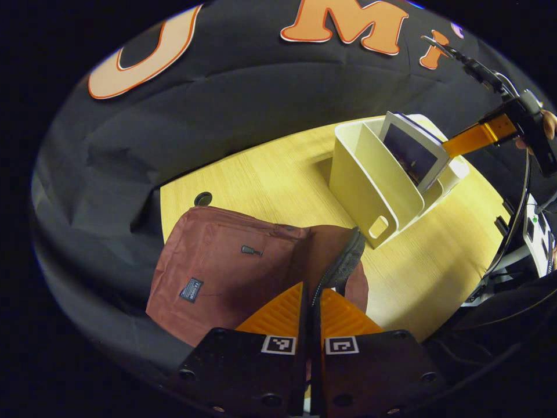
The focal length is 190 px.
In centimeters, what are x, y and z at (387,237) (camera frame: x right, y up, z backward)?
(21.1, -6.4, -31.3)

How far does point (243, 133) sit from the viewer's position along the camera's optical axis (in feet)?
1.659

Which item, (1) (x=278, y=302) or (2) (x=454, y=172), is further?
(2) (x=454, y=172)

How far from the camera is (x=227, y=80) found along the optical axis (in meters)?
0.313

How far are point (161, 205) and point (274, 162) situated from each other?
1.305 feet

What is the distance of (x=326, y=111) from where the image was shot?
53.2 centimetres

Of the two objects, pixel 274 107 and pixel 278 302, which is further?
pixel 274 107

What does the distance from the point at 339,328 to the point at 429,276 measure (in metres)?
0.425

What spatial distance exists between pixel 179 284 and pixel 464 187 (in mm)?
912

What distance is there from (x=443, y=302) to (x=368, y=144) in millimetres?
495

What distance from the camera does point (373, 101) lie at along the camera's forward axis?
21.05 inches

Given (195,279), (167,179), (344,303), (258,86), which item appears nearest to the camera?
(344,303)

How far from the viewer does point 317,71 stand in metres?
0.357

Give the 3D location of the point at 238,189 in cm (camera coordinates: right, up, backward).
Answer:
(-11.5, 6.2, -51.6)

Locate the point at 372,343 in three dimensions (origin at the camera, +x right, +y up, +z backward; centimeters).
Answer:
(3.7, -6.7, -5.2)

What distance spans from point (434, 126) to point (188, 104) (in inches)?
26.74

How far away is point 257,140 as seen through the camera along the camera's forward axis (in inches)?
22.18

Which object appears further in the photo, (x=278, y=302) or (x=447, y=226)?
(x=447, y=226)

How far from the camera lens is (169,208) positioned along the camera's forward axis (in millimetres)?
501

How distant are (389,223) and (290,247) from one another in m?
0.187

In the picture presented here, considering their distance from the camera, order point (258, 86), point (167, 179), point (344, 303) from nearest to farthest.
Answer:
point (344, 303) < point (258, 86) < point (167, 179)

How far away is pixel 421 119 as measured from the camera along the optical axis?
372 millimetres

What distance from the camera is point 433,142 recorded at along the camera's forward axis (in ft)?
0.727
